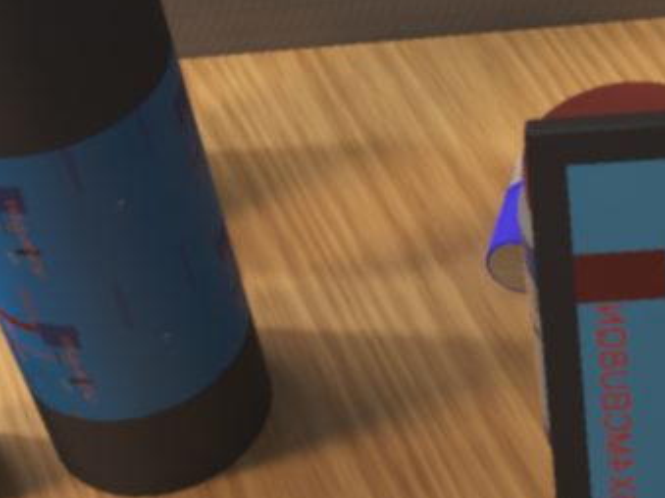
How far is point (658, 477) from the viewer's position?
0.427 metres

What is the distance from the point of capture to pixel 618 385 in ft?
1.369

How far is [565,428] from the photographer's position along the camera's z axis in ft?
1.394

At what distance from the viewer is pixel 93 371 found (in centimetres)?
54.1

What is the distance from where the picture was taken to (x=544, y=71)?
704 millimetres

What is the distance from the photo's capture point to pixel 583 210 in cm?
39.8

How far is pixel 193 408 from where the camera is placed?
0.563m
